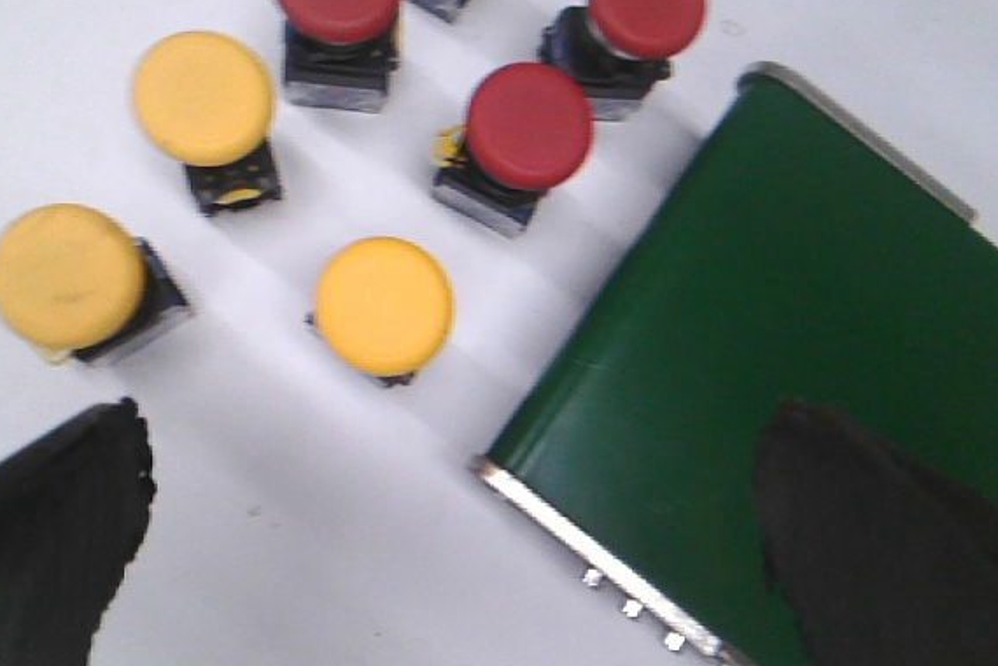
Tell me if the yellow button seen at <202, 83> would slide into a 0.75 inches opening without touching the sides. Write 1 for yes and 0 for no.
0
